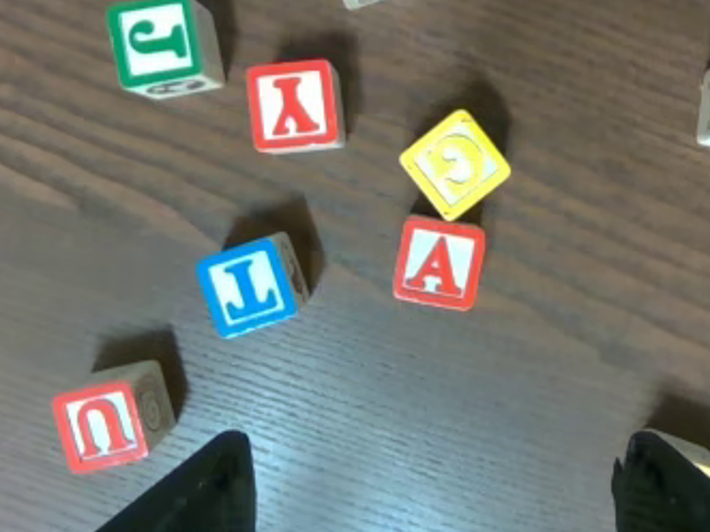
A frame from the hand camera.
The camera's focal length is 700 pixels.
[request] how far forward must the claw go to be level with the block at (453, 161)
[reply] 164 mm
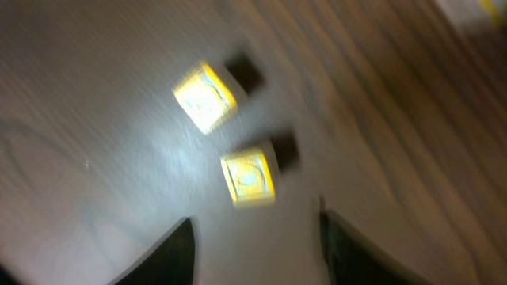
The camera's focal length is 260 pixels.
[request] how far forward must the claw go to be level with the plain yellow-faced cube at (204, 97)
[reply] 78 mm
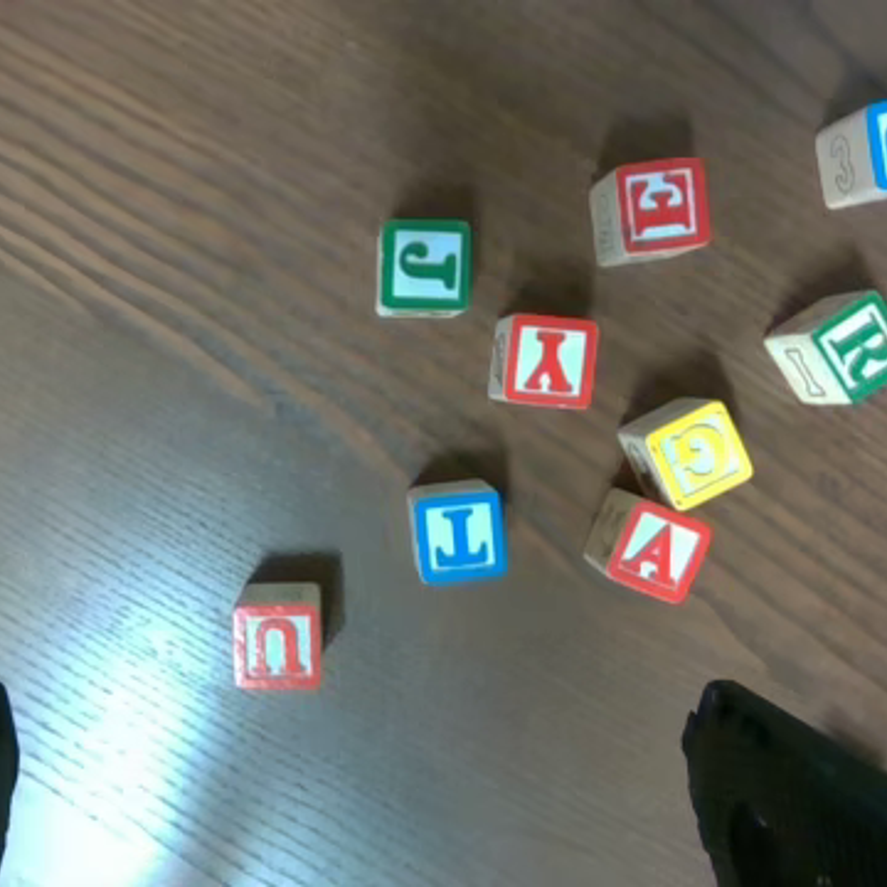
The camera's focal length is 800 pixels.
[request] how far forward must the claw go to be level with the yellow block
[reply] 178 mm
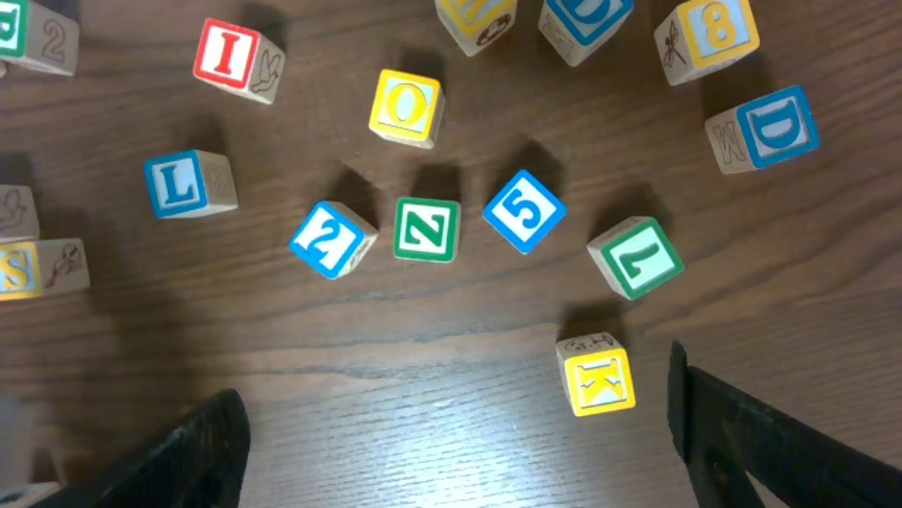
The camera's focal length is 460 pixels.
[request] how far forward must the claw go to be level with the plain yellow-faced cube at (409, 105)
[reply] 157 mm
